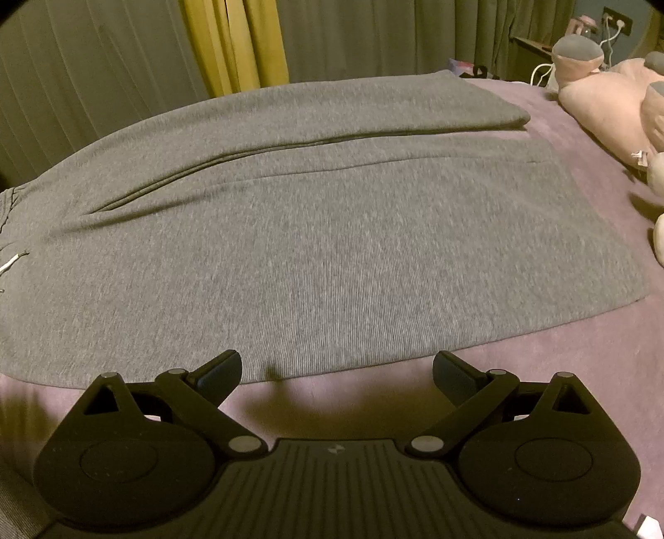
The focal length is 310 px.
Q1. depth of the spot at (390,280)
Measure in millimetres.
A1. 207 millimetres

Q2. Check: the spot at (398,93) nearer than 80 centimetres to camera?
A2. Yes

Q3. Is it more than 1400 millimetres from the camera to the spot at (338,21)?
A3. No

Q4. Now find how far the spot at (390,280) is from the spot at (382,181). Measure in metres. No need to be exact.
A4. 0.10 metres

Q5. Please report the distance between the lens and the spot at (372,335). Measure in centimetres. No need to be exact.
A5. 19 centimetres

